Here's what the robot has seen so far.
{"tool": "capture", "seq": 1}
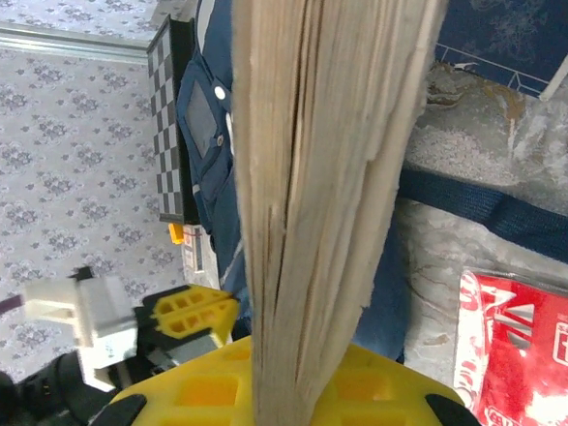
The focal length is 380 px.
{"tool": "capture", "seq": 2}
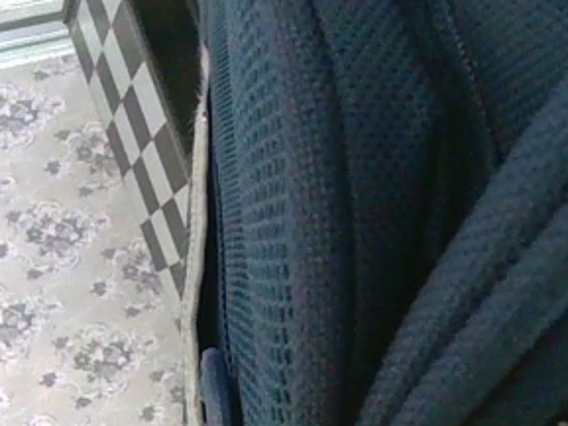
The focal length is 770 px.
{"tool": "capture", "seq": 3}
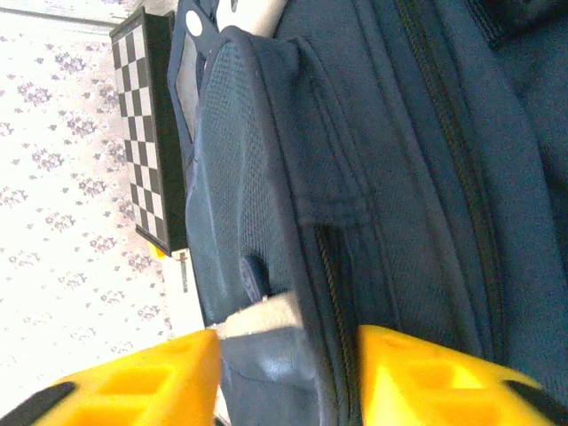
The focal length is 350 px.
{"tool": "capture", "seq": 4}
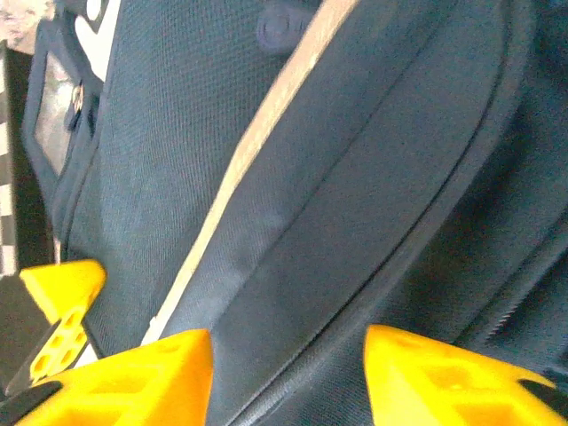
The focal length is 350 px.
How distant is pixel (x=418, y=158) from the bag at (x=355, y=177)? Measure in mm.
18
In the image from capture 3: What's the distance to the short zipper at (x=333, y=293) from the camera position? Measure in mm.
86
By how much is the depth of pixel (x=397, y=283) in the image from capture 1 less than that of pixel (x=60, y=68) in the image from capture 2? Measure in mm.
451
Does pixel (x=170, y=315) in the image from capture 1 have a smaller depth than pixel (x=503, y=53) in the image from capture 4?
no
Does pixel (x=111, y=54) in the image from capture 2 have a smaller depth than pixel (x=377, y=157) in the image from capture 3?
no
